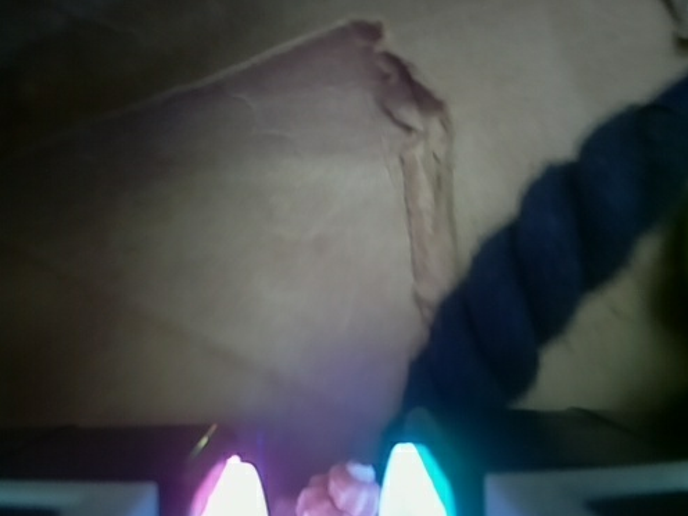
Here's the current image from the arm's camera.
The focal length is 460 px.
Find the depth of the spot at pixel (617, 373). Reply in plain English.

Along the camera's viewing axis, the spot at pixel (617, 373) is 3.1 inches out.

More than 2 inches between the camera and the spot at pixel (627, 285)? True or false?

True

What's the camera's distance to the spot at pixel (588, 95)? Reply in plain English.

From the lens, the spot at pixel (588, 95) is about 3.4 inches away.

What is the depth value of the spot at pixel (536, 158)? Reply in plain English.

The spot at pixel (536, 158) appears at a camera distance of 3.4 inches.

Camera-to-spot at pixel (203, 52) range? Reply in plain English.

From the viewpoint of this photo, the spot at pixel (203, 52) is 3.4 inches away.

